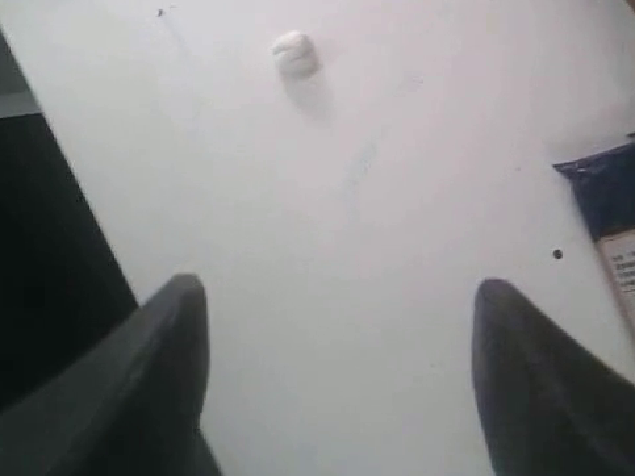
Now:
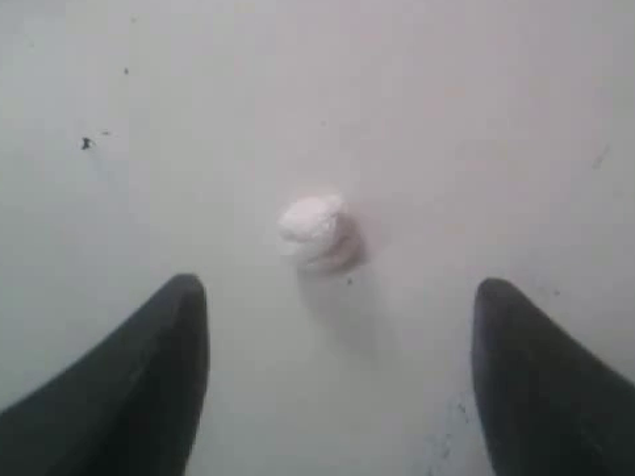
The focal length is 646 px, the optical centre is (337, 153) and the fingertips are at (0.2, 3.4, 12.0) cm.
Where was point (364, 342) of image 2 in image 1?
[320, 112]
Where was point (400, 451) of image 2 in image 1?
[340, 171]
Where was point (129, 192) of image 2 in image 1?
[186, 37]
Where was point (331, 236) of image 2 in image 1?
[301, 46]
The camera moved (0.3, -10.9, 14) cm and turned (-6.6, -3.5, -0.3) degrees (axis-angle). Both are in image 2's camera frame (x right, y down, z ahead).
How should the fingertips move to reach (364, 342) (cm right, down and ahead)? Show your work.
Same point in image 1: (320, 112)
Lens distortion: small
With the camera's turn undone = (320, 112) rotated by (6.6, 3.5, 0.3) degrees = (360, 36)
Parallax in y = 36 − 342 = -306 px
Pixels from centre = 36 − 153 = -117 px
Depth = (focal length × move down − pixels from centre × move ahead) ÷ parallax = (646 × (-10.9) − (-117) × 14) ÷ (-306) = (-7041.4 − (-1638)) ÷ (-306) = -5403.4 ÷ (-306) = 17.7 cm
Right of the camera = (x − centre x) × depth ÷ focal length = (364 − 337) × 17.7 ÷ 646 = 0.7 cm
Down from the camera = (y − centre y) × depth ÷ focal length = (342 − 153) × 17.7 ÷ 646 = 5.2 cm
Offset = (right, down, depth) − fingertips = (0.7, 5.2, 17.7) − (0.2, 3.4, 12.0) = (0.5, 1.8, 5.7) cm
Between the fingers? no
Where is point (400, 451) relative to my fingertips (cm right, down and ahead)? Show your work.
Same point in image 1: (340, 171)
Lens distortion: small
With the camera's turn undone = (340, 171) rotated by (6.6, 3.5, 0.3) degrees = (380, 96)
Parallax in y = 96 − 451 = -355 px
Pixels from centre = 96 − 153 = -57 px
Depth = (focal length × move down − pixels from centre × move ahead) ÷ parallax = (646 × (-10.9) − (-57) × 14) ÷ (-355) = (-7041.4 − (-798)) ÷ (-355) = -6243.4 ÷ (-355) = 17.6 cm
Right of the camera = (x − centre x) × depth ÷ focal length = (400 − 337) × 17.6 ÷ 646 = 1.7 cm
Down from the camera = (y − centre y) × depth ÷ focal length = (451 − 153) × 17.6 ÷ 646 = 8.1 cm
Offset = (right, down, depth) − fingertips = (1.7, 8.1, 17.6) − (0.2, 3.4, 12.0) = (1.5, 4.7, 5.6) cm
Between the fingers? no
